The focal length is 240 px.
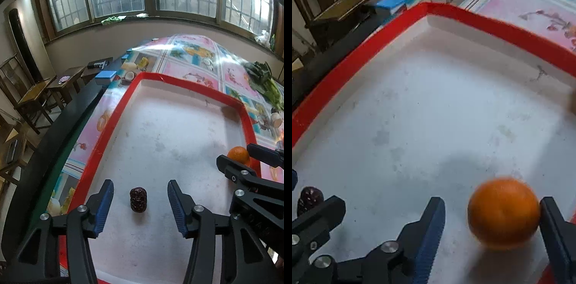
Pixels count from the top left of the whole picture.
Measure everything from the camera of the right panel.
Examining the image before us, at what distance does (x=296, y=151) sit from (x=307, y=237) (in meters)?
0.101

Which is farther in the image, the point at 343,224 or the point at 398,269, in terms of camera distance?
the point at 343,224

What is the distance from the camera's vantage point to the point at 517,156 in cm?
13.4

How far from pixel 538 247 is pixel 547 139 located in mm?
67

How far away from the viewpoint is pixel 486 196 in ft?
0.330

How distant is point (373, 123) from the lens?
0.169 m

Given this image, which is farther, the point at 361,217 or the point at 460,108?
the point at 460,108

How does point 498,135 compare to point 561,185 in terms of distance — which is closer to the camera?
point 561,185

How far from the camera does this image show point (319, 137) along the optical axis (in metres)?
0.177

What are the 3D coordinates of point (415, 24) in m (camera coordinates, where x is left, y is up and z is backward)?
(0.022, 0.109, -0.202)

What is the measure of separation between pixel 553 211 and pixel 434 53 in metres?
0.157

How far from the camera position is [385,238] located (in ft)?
0.419

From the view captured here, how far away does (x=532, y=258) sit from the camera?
104 millimetres

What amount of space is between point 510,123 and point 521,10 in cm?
13.1

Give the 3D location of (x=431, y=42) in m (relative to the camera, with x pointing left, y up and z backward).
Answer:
(0.005, 0.088, -0.199)

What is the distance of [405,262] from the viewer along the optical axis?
7.4cm

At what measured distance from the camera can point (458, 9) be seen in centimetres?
17.3

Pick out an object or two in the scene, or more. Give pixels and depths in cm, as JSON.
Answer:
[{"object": "orange", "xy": [504, 212], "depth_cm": 9.4}]
